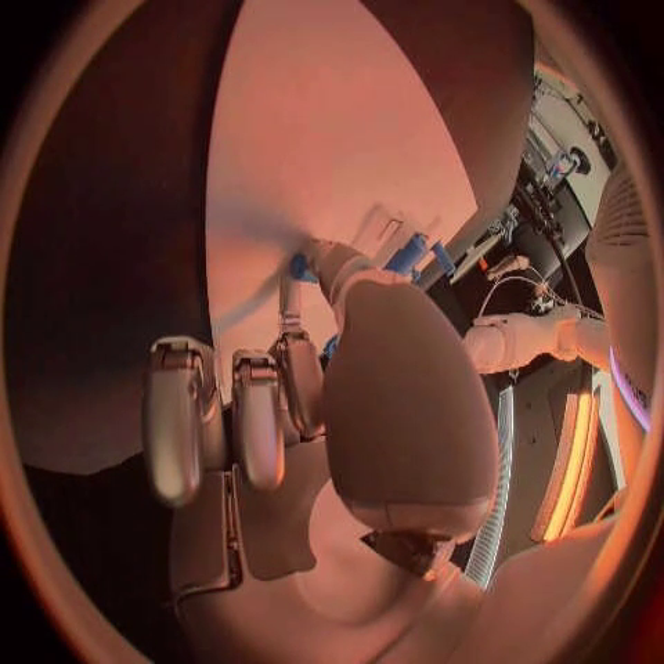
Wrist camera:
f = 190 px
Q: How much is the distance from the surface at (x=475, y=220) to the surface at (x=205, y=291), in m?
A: 0.475 m
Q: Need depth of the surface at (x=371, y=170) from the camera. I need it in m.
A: 0.093 m
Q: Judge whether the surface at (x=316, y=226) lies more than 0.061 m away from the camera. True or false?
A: true
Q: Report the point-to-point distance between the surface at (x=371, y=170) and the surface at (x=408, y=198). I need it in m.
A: 0.057 m
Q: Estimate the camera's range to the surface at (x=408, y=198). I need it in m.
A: 0.130 m
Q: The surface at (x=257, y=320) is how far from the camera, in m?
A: 0.151 m
